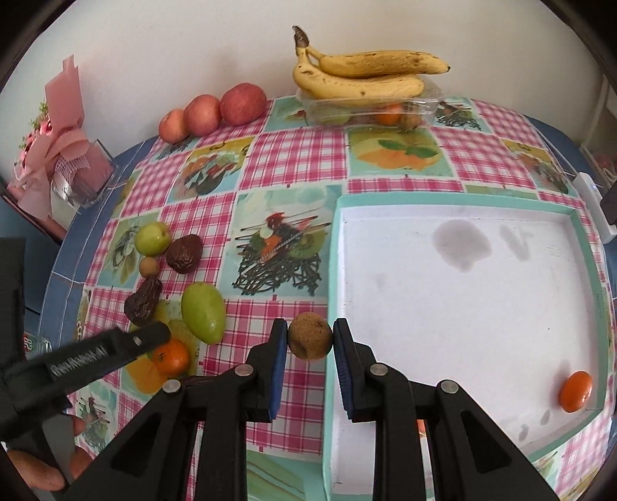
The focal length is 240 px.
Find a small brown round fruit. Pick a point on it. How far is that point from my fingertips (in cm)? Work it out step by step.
Where the fingertips would meet: at (309, 330), depth: about 12.9 cm
Small brown round fruit: at (309, 334), depth: about 10.9 cm
Forward = object depth - fingertip depth = 10.9 - 12.9 = -2.0 cm
Right of the fingertips: about 0.0 cm
Down from the fingertips: about -0.4 cm
Distance = sqrt(forward^2 + right^2 + down^2) = sqrt((-2.0)^2 + 0.0^2 + (-0.4)^2) = 2.0 cm
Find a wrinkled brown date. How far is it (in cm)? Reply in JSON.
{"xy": [140, 305], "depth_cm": 19.1}
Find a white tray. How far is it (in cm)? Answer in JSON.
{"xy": [478, 291], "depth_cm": 16.0}
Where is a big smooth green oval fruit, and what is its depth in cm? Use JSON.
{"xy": [202, 305], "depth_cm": 17.3}
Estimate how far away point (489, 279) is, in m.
0.161
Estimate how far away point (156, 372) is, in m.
0.187
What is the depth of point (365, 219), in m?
0.207
